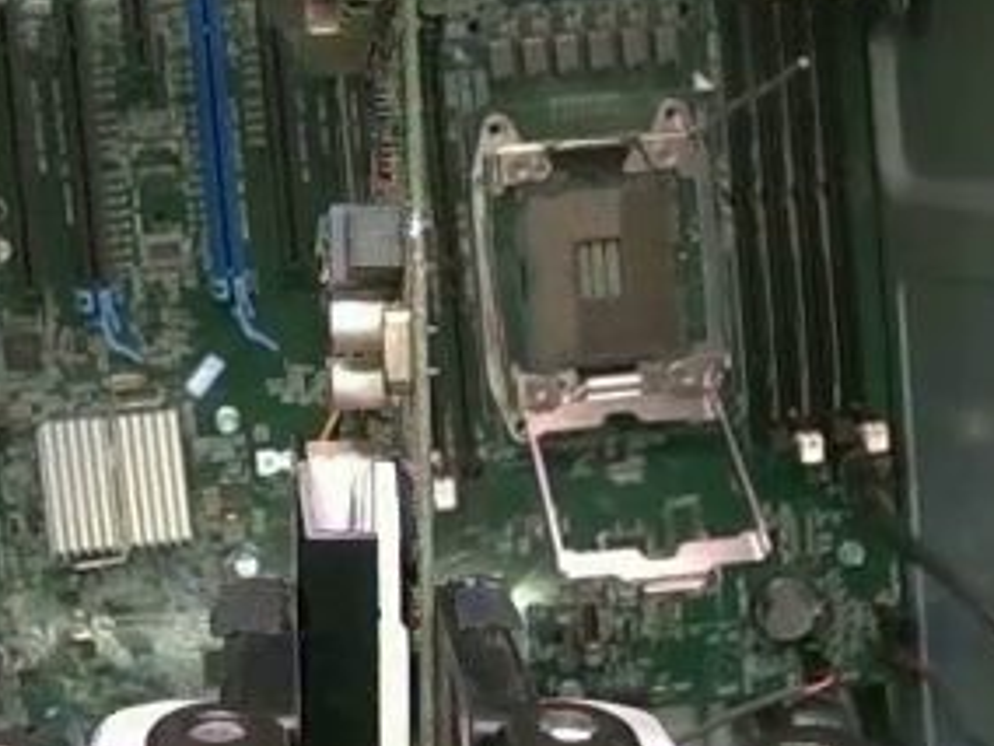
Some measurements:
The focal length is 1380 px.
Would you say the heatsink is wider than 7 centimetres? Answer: nope
